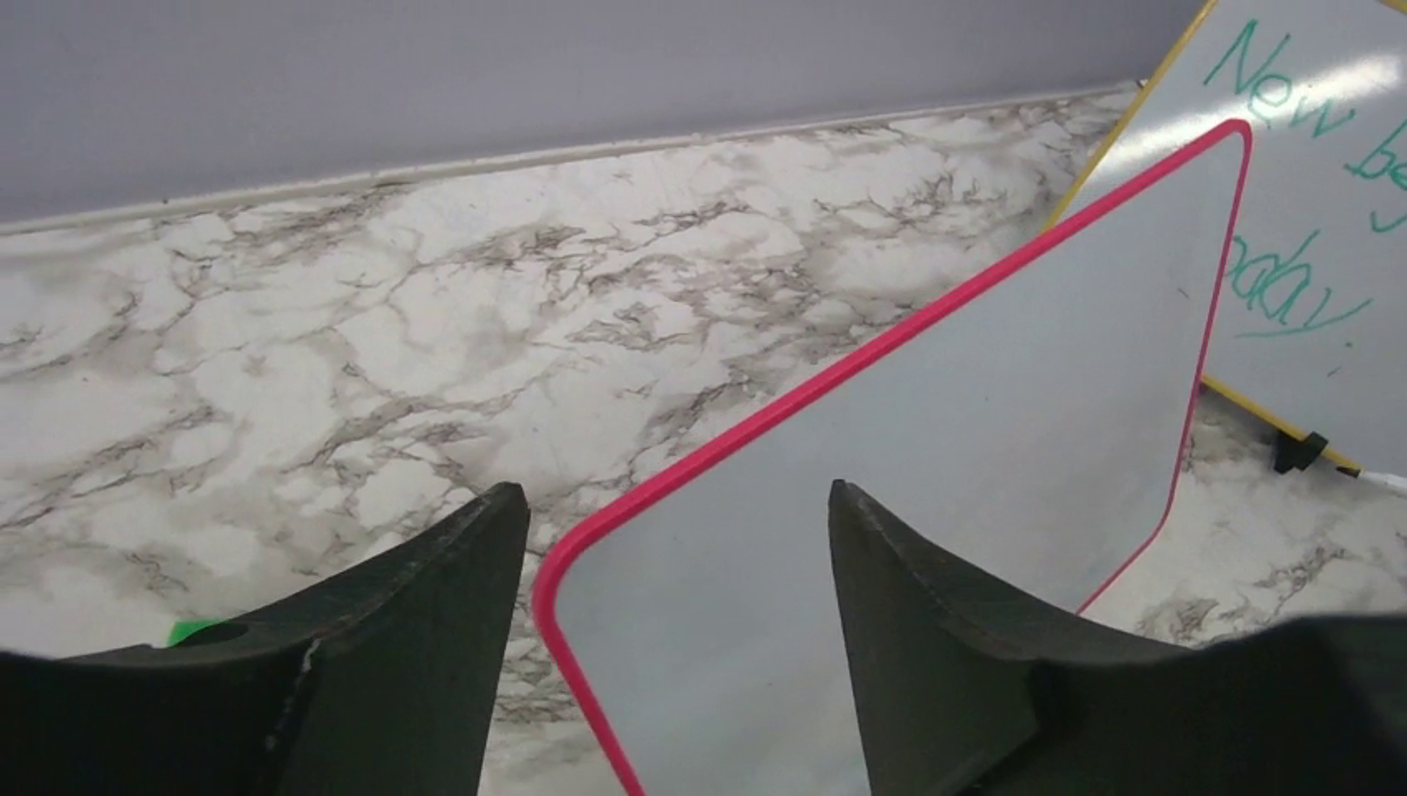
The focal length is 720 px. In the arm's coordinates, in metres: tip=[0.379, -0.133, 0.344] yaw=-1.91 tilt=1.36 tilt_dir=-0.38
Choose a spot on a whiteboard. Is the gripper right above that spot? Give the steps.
Whiteboard: at (1004, 415)
Spot straight below the gripper: (633, 592)
Gap right in the image ~ 0.164 m
Gap up in the image ~ 0.092 m
Image right, in the arm's axes = (cos(yaw), sin(yaw)) = (cos(-1.91), sin(-1.91)) = (-0.333, -0.943)
Image up, in the arm's axes = (-sin(yaw), cos(yaw)) = (0.943, -0.333)
Move = gap right * image right + gap up * image up = 0.164 * (-0.333, -0.943) + 0.092 * (0.943, -0.333) = (0.032, -0.185) m
Goal = tip + move = (0.379, -0.133) + (0.032, -0.185) = (0.411, -0.318) m
Length of the move = sqrt(0.032**2 + (-0.185)**2) = 0.188 m
Lined up (within 0.02 m)? 0.188 >= 0.02, so no
